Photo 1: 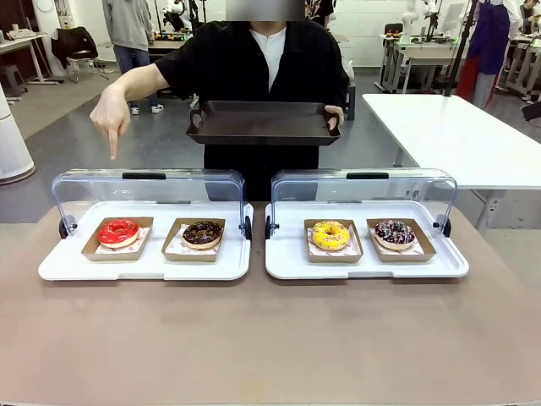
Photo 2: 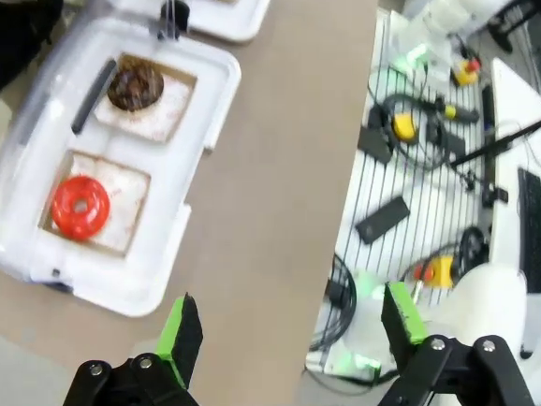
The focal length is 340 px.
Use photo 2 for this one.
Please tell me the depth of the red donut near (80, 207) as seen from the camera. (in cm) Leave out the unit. 44.1
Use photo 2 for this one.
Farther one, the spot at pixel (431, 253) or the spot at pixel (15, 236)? spot at pixel (431, 253)
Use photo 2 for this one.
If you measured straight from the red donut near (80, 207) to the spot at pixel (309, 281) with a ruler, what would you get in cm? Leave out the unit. 37.2
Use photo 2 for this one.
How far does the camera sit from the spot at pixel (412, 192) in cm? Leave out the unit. 80.7
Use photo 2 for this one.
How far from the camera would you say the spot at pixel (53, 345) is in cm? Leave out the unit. 41.1
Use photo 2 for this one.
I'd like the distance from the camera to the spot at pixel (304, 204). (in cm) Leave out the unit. 56.0
